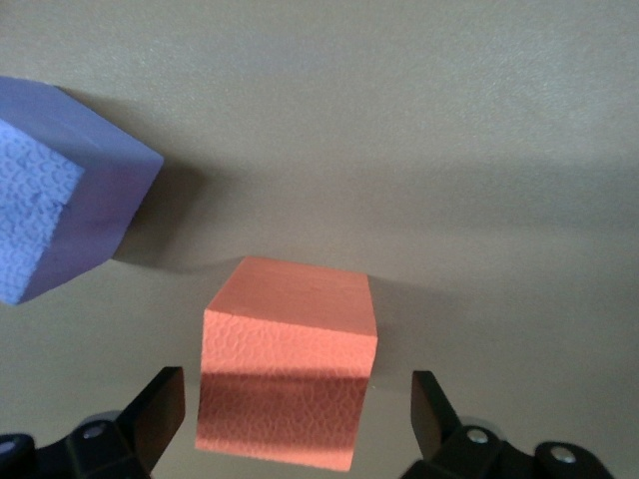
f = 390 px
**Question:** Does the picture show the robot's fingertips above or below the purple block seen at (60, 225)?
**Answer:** below

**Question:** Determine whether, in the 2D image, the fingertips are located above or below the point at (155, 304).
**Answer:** below

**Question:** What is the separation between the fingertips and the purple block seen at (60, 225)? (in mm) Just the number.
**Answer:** 109

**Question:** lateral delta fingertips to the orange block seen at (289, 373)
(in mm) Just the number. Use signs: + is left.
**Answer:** +1

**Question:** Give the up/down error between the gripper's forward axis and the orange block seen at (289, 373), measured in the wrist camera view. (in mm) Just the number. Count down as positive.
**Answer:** -21

